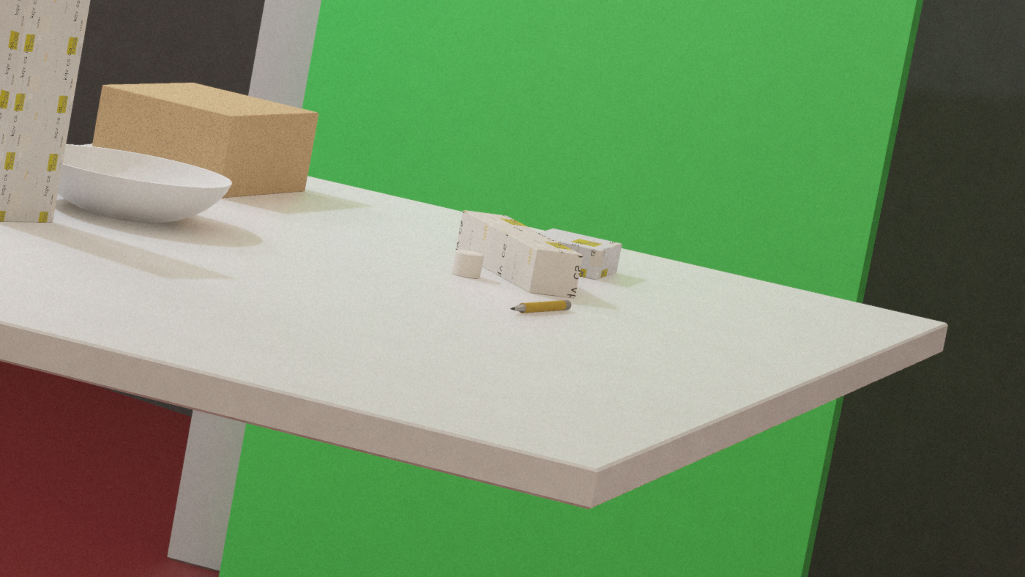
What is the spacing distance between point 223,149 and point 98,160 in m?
0.173

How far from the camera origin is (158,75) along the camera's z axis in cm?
670.5

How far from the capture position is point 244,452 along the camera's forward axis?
18.081 feet

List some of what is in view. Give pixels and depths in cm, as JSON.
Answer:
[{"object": "bowl", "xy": [137, 185], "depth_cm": 348.4}, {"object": "box", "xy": [211, 133], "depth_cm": 378.6}]

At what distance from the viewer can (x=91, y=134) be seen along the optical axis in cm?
679.1

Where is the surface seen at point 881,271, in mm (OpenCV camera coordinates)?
(559, -26, 5935)

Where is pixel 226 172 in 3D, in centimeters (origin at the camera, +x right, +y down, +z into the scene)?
(-27.6, -11.2, 379.1)

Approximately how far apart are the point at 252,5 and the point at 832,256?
1.679m

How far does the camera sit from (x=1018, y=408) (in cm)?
581.2

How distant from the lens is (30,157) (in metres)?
3.404

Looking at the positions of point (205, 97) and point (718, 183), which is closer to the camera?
point (205, 97)

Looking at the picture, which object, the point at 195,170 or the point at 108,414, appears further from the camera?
the point at 108,414

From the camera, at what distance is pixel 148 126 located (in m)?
3.815

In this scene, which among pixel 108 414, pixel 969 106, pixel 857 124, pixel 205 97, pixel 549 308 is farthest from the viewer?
pixel 108 414

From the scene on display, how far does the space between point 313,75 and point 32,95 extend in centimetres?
205.1

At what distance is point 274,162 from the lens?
387.7 cm

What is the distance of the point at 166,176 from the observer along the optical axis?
11.977ft

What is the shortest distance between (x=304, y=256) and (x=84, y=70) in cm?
333.8
